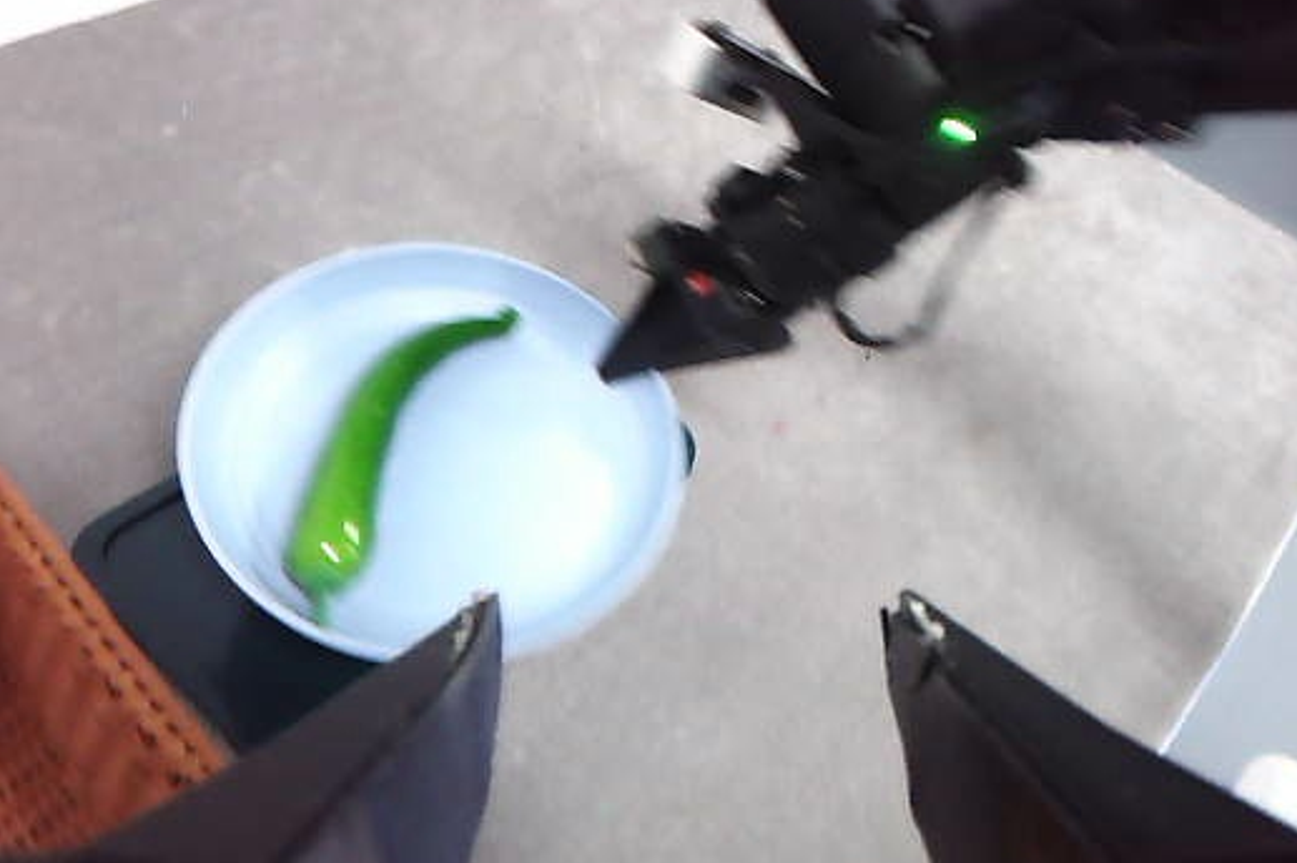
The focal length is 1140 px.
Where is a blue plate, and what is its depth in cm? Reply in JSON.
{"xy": [533, 487], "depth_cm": 56.0}
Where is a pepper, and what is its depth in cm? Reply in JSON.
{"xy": [332, 545], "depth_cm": 49.0}
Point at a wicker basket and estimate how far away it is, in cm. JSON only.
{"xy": [63, 733], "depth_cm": 42.9}
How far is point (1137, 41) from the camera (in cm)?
38.1
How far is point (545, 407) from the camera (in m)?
0.58
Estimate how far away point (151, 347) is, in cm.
58.5
